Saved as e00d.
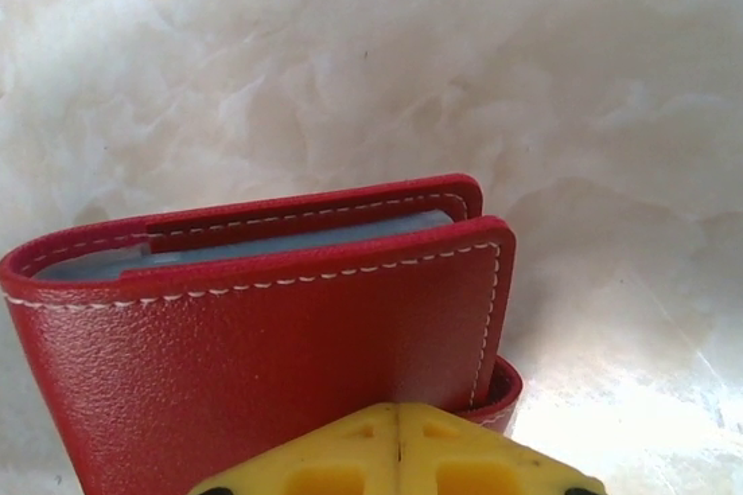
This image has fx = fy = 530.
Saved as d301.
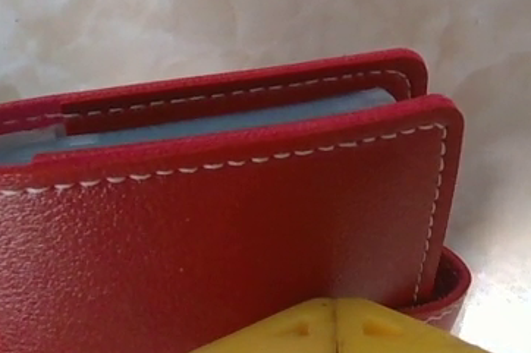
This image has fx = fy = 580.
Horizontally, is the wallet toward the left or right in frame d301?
Left.

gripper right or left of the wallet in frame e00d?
Right.

